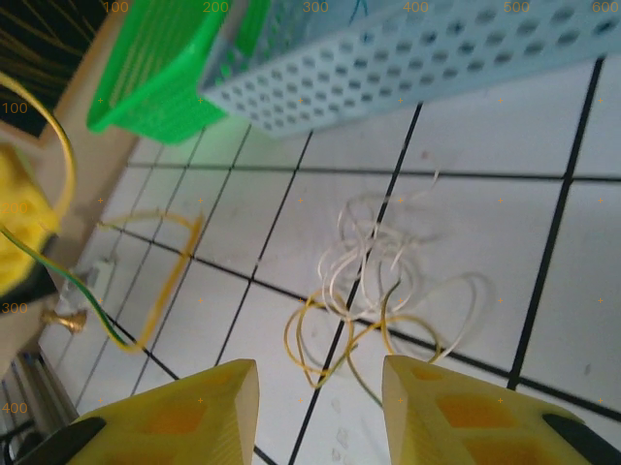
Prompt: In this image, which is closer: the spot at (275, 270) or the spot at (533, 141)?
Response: the spot at (533, 141)

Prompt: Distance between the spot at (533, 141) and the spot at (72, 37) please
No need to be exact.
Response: 27 inches

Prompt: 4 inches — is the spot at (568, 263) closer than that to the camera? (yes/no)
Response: no

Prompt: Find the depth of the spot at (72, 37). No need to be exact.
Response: 24 inches

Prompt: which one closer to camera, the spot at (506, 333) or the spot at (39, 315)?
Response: the spot at (506, 333)

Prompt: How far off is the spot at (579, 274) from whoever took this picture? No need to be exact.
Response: 7 inches

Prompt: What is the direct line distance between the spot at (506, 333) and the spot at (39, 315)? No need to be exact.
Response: 28 inches

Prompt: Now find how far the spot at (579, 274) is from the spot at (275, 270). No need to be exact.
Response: 8 inches

